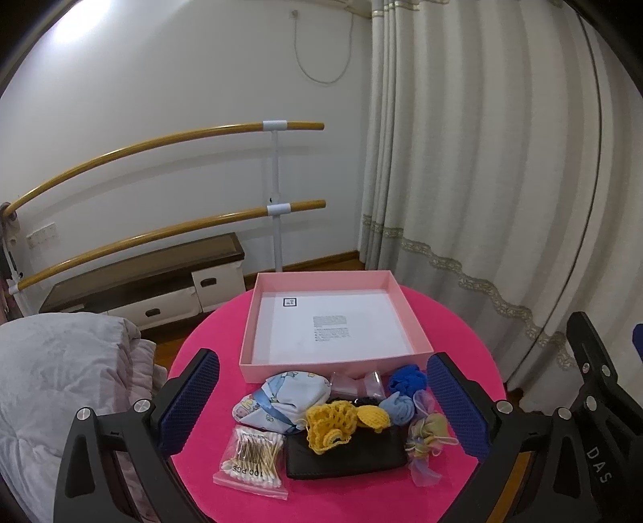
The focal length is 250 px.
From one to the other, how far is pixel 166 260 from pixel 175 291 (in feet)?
0.657

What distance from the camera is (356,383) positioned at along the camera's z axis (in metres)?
0.308

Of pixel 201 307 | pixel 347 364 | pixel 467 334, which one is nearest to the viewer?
pixel 347 364

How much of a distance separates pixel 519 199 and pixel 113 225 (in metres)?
2.194

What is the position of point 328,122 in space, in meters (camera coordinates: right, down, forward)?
(0.033, -1.106, 1.525)

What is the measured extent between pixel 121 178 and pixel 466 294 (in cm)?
205.3

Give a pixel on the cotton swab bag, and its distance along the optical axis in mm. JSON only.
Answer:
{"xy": [251, 462], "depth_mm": 220}

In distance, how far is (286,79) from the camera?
4.090 feet

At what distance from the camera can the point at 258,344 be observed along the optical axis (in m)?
0.386

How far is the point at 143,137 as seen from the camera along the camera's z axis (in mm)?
1025

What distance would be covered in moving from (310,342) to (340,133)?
1.674 meters

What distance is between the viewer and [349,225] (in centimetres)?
200.4

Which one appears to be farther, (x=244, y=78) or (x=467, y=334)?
(x=244, y=78)

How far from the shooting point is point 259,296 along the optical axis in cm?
47.0

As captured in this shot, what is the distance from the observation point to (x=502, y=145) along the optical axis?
78.8 centimetres

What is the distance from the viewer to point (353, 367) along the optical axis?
31.5 centimetres

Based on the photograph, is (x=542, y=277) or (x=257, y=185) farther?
(x=257, y=185)

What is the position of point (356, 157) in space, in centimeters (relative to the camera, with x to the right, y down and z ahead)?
(24.6, -93.5, 175.3)
